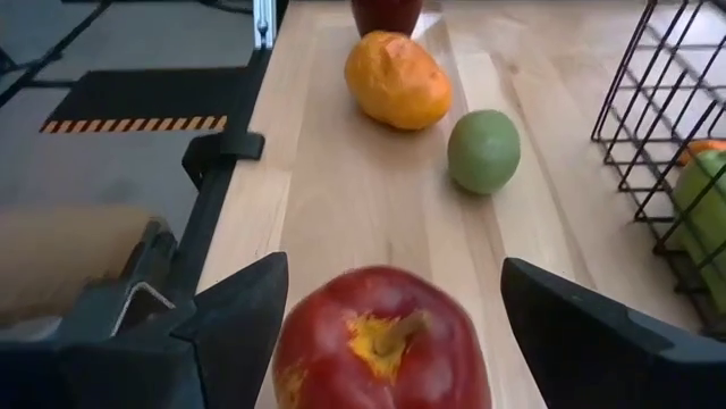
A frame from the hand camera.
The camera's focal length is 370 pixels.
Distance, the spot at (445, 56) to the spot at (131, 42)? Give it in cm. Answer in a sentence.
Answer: The vector from the spot at (445, 56) to the spot at (131, 42) has a length of 232.8 centimetres.
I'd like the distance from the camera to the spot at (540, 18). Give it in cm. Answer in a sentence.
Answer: Measured from the camera, the spot at (540, 18) is 41.2 centimetres away.
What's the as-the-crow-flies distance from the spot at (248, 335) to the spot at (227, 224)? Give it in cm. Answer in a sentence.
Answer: From the spot at (248, 335) to the spot at (227, 224) it is 17.9 centimetres.
